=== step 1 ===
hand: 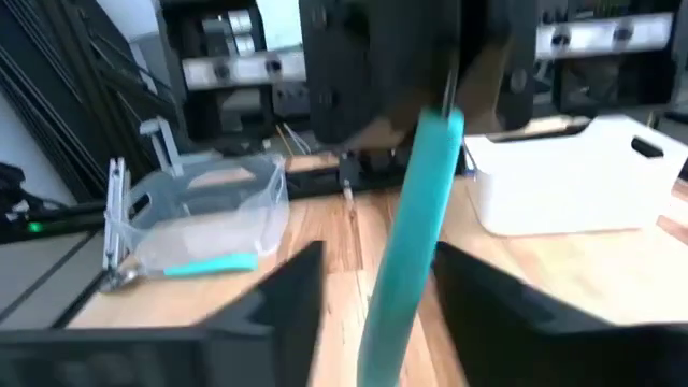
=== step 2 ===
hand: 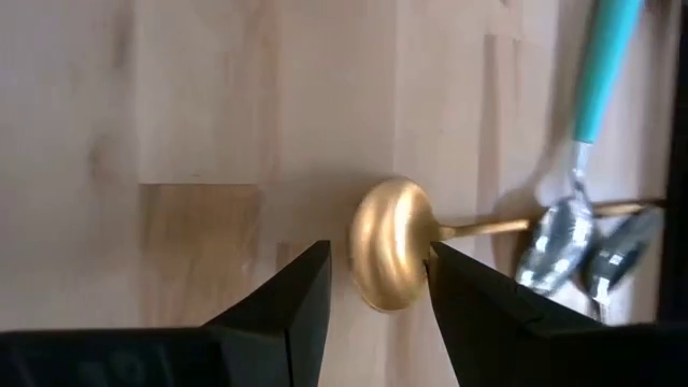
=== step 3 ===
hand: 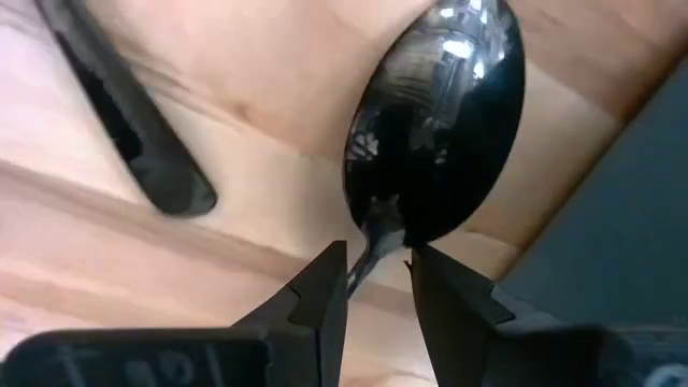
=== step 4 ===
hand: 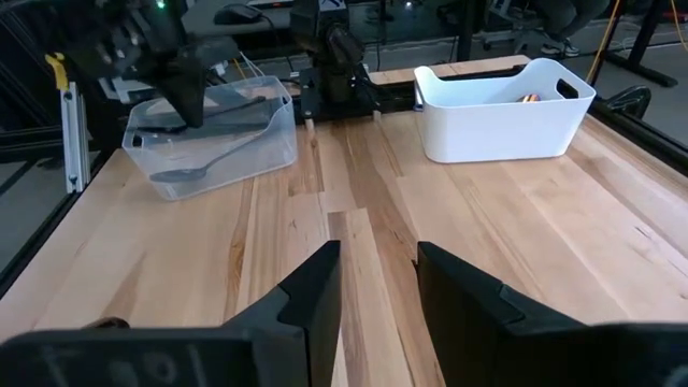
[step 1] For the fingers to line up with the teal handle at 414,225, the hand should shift 0.3 cm right.
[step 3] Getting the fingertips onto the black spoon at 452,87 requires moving 1.5 cm right, 5.0 cm up and 0.4 cm back.
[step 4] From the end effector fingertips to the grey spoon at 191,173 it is 37.4 cm.
